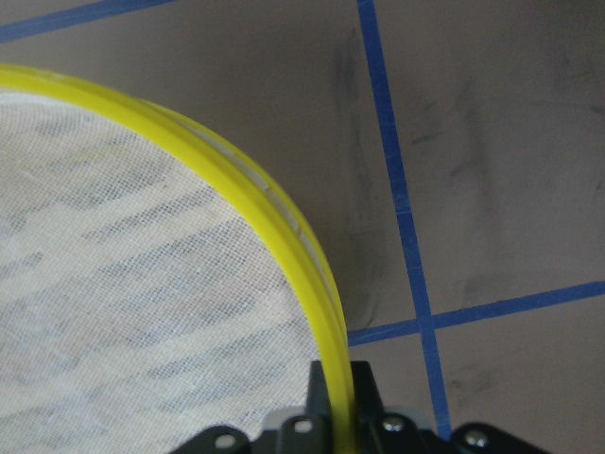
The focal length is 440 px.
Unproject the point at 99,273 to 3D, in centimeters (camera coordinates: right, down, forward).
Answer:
(-7.8, 1.9, 16.3)

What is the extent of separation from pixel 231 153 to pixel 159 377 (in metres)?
0.10

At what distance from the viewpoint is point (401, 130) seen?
273 millimetres

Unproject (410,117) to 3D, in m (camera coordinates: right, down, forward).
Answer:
(0.064, -0.066, 0.272)

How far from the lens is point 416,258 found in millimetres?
285

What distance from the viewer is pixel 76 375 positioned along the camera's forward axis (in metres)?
0.17

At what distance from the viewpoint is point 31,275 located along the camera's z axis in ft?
0.54

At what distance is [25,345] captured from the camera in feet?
0.56

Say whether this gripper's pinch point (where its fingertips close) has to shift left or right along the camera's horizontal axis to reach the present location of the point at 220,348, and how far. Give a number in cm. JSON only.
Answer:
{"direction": "left", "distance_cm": 4.4}

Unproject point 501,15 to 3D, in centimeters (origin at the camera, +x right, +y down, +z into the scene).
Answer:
(11.7, -12.6, 26.2)

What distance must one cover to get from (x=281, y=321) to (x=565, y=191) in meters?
0.22

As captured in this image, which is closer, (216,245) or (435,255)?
(216,245)

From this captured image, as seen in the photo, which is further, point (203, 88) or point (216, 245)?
point (203, 88)

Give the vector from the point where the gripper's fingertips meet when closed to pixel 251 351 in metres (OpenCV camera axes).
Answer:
(-0.032, -0.012, 0.006)

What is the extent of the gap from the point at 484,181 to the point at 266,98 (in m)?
0.15

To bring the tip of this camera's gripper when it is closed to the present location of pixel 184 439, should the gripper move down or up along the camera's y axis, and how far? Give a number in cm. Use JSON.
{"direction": "down", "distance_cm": 2.7}

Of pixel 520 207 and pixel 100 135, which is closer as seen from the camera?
pixel 100 135

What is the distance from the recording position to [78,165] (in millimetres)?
156

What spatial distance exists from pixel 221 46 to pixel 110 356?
18.8 cm

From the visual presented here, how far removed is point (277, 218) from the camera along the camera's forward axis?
122mm

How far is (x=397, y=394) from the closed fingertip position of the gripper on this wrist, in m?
0.16

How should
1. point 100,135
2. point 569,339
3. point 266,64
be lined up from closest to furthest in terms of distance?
point 100,135 < point 266,64 < point 569,339

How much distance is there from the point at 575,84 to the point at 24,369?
1.073 ft

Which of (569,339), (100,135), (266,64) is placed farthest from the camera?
(569,339)

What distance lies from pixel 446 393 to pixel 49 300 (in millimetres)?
250

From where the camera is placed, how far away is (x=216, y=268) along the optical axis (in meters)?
0.16

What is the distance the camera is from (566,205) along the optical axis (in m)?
0.28
